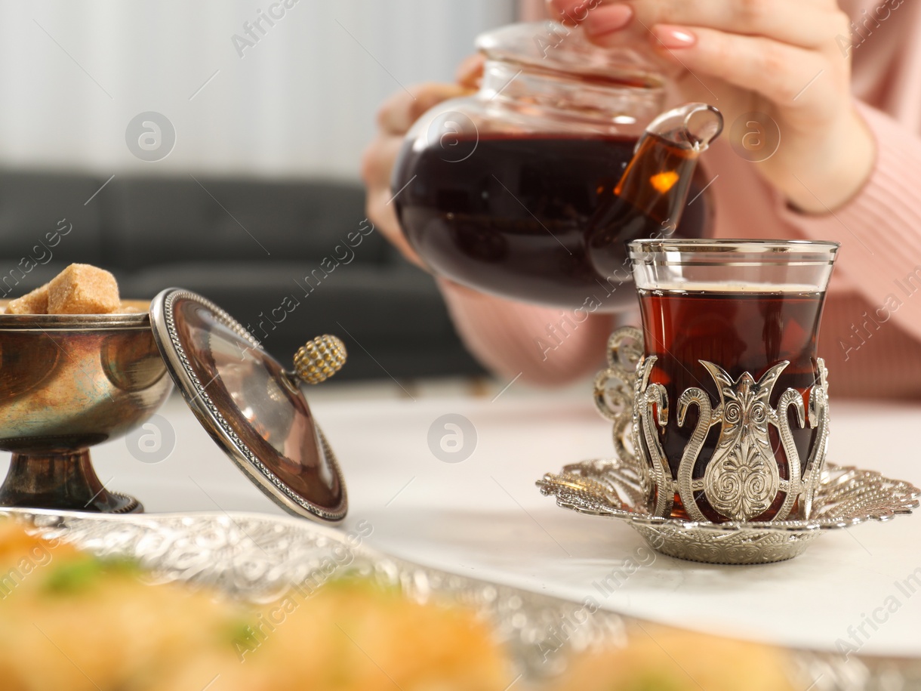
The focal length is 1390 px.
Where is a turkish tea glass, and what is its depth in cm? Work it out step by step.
Location: (731, 377)
Opposite edges: (731, 519), (734, 239)
Apparent size = √((734 - 731)² + (519 - 239)²) = 280 px
Real size ≈ 8.5 cm
Depth = focal length × real size / apparent size = 1390 × 8.5 / 280 = 42.2 cm
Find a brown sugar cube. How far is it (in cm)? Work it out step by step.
Location: (84, 291)
Opposite edges: (50, 292), (116, 290)
Apparent size = √((116 - 50)² + (292 - 290)²) = 66 px
Real size ≈ 2.2 cm
Depth = focal length × real size / apparent size = 1390 × 2.2 / 66 = 46.3 cm
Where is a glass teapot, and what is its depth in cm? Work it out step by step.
Location: (552, 171)
Opposite edges: (400, 217), (722, 118)
Apparent size = √((722 - 400)² + (217 - 118)²) = 337 px
Real size ≈ 12.7 cm
Depth = focal length × real size / apparent size = 1390 × 12.7 / 337 = 52.4 cm
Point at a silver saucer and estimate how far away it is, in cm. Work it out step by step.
Location: (750, 414)
Opposite edges: (547, 473), (913, 509)
Apparent size = √((913 - 547)² + (509 - 473)²) = 368 px
Real size ≈ 11.4 cm
Depth = focal length × real size / apparent size = 1390 × 11.4 / 368 = 43.1 cm
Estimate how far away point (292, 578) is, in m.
0.333
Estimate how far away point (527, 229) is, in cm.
52.0
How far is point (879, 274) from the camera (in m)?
0.712
